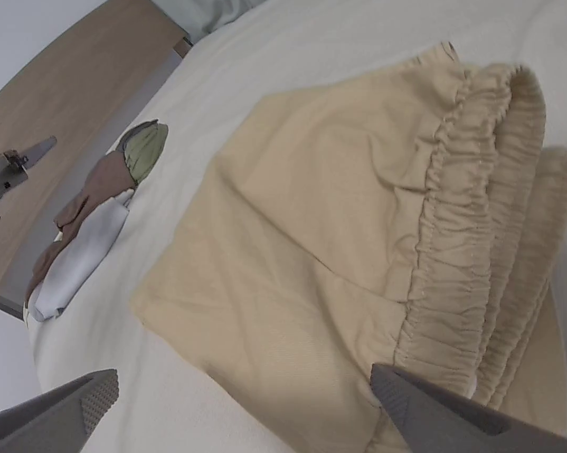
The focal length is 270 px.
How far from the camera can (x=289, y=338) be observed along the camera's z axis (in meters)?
0.131

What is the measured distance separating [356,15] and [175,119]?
419 millimetres

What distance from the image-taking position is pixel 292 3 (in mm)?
641

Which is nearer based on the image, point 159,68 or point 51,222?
point 51,222

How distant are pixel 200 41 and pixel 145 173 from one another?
109.6 cm

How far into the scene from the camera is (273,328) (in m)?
0.137

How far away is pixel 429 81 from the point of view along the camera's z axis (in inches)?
6.51

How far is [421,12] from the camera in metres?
0.264

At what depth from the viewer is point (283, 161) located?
0.663 feet

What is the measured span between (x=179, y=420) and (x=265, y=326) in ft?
0.323

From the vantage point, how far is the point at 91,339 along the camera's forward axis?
265mm

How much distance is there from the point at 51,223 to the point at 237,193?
0.945 m

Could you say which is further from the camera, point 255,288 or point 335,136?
point 335,136

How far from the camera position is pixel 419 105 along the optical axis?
0.546ft

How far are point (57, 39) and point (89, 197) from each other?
2.908 feet

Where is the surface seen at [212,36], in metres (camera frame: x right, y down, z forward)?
(-0.294, -0.864, 1.065)

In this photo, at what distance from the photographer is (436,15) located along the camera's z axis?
0.246m

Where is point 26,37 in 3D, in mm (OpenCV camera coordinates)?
(-988, -786, 663)

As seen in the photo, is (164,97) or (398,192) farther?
(164,97)

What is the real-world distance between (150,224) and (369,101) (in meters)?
0.300

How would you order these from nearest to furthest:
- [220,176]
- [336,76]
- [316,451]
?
[316,451]
[220,176]
[336,76]

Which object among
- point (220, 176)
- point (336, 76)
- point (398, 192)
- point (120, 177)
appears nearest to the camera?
point (398, 192)

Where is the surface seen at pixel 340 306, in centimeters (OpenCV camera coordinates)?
(2.9, 4.0, 13.5)
